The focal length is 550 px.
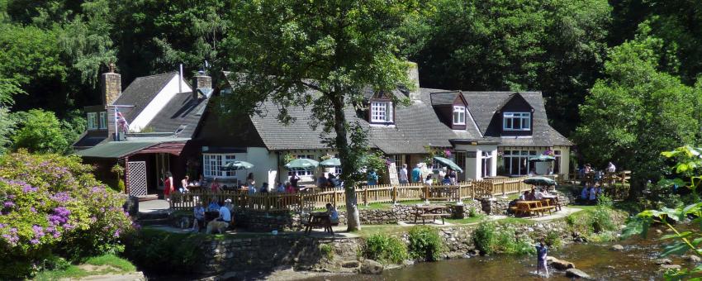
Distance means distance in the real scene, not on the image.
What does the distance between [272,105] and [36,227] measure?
14.7 meters

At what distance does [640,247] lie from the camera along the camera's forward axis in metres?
23.9

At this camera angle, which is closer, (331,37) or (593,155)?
(331,37)

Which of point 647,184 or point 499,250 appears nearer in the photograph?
point 499,250

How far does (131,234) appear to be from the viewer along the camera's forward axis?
66.7 feet

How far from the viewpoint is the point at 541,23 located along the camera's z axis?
44531mm

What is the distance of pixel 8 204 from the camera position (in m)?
16.0

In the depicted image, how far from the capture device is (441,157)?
101ft

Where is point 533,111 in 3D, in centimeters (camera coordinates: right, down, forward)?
(1157, -186, 3519)

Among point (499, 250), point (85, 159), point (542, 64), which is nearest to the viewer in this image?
point (499, 250)

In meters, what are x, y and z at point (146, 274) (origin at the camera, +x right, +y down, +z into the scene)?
(-7.16, 4.70, 19.41)

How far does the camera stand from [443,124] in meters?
34.4

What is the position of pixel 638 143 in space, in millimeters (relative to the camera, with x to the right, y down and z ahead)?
(15919, 160, 30625)

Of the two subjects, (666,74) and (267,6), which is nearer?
(267,6)

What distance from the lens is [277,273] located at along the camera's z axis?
64.5ft

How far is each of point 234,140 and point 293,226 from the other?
25.5ft

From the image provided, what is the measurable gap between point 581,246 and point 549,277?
19.4 feet

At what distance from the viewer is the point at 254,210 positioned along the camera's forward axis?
896 inches

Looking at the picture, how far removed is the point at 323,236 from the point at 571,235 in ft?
39.5

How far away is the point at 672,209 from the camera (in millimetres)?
3449

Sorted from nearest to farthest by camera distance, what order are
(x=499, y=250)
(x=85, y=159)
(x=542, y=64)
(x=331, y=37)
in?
(x=331, y=37) < (x=499, y=250) < (x=85, y=159) < (x=542, y=64)

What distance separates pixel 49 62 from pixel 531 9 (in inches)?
1590

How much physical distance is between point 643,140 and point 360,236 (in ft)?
61.7
